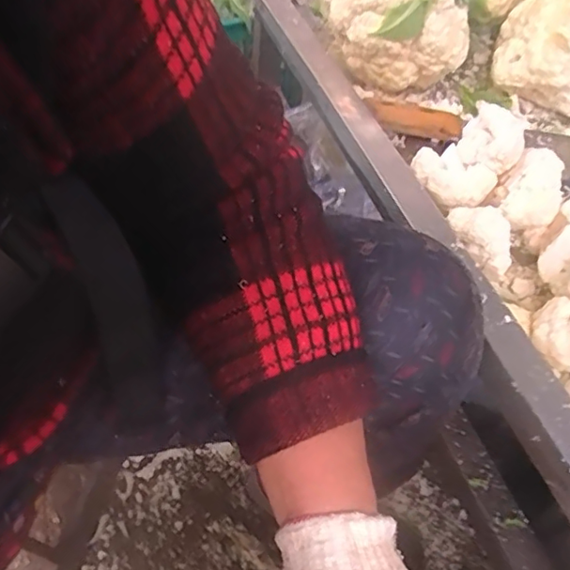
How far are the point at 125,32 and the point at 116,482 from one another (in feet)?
2.234

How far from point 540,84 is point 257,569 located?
67.8 cm

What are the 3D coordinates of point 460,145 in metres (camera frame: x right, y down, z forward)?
(0.167, -0.131, 0.538)

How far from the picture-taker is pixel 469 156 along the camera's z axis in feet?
1.751

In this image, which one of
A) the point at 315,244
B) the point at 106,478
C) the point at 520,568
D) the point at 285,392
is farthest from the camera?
the point at 106,478

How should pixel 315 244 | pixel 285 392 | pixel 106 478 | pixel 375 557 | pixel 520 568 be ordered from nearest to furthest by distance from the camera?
pixel 375 557, pixel 285 392, pixel 315 244, pixel 520 568, pixel 106 478

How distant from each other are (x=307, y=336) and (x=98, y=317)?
120 mm

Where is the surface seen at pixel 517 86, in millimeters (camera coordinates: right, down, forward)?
(271, -228, 664)

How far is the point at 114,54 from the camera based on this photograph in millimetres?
224

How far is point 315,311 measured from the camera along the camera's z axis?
312mm

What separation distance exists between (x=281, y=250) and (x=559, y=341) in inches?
9.75

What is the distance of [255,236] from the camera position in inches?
12.60

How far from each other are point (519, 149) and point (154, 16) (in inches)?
15.47

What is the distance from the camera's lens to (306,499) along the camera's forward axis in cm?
27.9

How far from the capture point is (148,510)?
2.441 feet

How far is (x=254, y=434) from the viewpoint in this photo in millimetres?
303

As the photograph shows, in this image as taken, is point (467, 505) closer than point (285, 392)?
No

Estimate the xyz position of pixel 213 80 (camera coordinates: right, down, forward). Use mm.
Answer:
(-34, -98, 278)

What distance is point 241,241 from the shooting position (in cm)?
31.9

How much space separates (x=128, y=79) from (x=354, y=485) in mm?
218

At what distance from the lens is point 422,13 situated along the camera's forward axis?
0.599 meters

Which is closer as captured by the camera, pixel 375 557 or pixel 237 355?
pixel 375 557

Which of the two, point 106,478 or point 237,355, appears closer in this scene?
point 237,355
